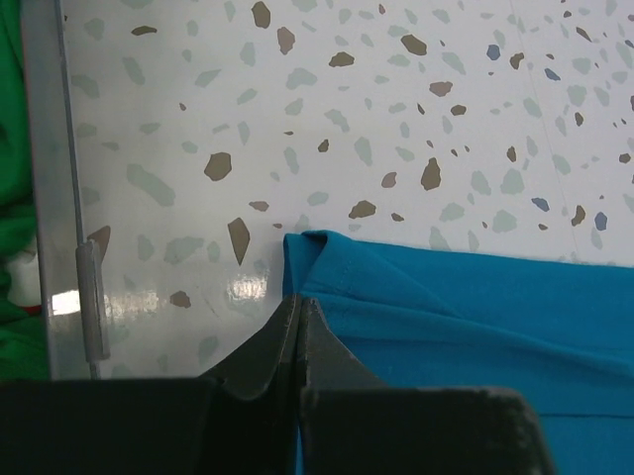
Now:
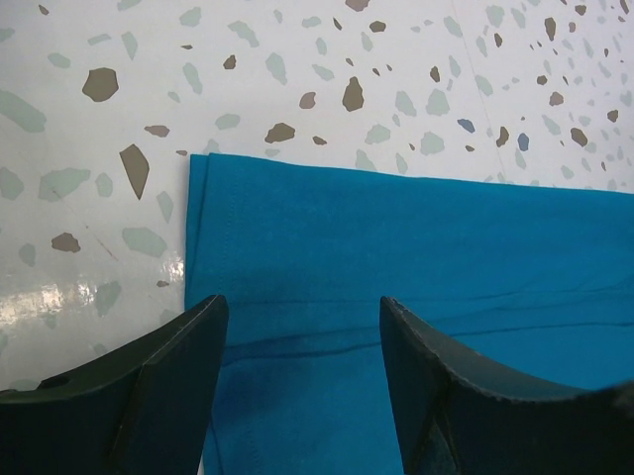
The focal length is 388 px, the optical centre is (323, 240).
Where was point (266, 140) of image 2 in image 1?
[350, 215]
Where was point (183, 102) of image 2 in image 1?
[282, 181]
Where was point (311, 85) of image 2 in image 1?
[393, 166]
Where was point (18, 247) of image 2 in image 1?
[145, 301]
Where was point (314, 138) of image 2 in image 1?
[393, 214]
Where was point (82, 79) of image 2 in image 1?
[205, 162]
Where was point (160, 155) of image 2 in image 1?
[260, 227]
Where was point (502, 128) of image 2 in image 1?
[579, 207]
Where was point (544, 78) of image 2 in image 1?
[627, 156]
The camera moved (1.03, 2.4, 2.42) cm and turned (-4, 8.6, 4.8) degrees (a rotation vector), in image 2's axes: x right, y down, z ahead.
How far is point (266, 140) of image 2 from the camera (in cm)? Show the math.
Match in image 1: (350, 215)
Lens distortion: small
Corrected for the turn = (350, 215) rotated by (4, -8.6, -4.8) degrees = (288, 188)
Shift in y = 188 − 140 = 48 px
Pixels from centre = 188 − 240 = -52 px
Depth = (focal length × move down − pixels from centre × move ahead) ÷ shift = (388 × 2.4 − (-52) × 2.42) ÷ 48 = (931.2 − (-125.84)) ÷ 48 = 1057.04 ÷ 48 = 22.0 cm
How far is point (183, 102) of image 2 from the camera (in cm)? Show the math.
Match in image 1: (282, 181)
Lens distortion: small
Corrected for the turn = (282, 181) rotated by (4, -8.6, -4.8) degrees = (215, 157)
Shift in y = 157 − 102 = 55 px
Pixels from centre = 157 − 240 = -83 px
Depth = (focal length × move down − pixels from centre × move ahead) ÷ shift = (388 × 2.4 − (-83) × 2.42) ÷ 55 = (931.2 − (-200.86)) ÷ 55 = 1132.06 ÷ 55 = 20.6 cm
